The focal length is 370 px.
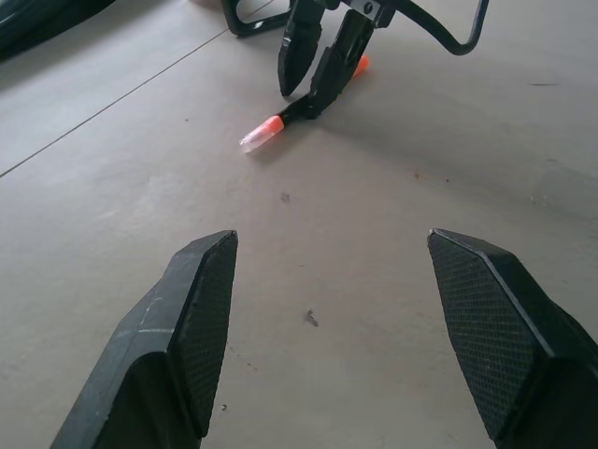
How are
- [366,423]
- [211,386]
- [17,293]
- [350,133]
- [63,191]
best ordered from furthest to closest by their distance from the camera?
[350,133]
[63,191]
[17,293]
[366,423]
[211,386]

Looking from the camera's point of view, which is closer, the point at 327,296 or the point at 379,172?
the point at 327,296

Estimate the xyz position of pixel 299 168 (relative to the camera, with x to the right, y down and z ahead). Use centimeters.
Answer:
(0.0, -3.5, 23.0)

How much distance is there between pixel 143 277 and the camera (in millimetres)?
178

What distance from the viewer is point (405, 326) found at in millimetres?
163

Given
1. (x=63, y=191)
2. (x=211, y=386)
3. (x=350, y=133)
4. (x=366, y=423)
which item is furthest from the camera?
(x=350, y=133)

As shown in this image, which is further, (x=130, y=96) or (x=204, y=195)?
(x=130, y=96)

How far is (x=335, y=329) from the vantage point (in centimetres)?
16.2

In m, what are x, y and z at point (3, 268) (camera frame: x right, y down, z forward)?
(-0.145, 0.022, 0.177)

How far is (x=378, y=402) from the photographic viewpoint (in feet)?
0.461

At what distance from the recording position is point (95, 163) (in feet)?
0.747

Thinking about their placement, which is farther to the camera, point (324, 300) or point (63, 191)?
point (63, 191)

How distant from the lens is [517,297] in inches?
2.56

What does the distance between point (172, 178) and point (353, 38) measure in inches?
5.59

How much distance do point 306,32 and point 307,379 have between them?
0.213 meters

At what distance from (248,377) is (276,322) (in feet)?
0.088

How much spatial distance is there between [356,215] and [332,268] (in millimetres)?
39

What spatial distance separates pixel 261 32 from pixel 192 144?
16.4cm

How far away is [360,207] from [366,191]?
0.014 meters

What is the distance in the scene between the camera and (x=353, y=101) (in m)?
0.276

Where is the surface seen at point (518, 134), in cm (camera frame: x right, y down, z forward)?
(15.5, -6.4, 25.7)

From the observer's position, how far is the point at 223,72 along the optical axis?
0.298 metres

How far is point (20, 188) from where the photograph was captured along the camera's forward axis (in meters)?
0.212
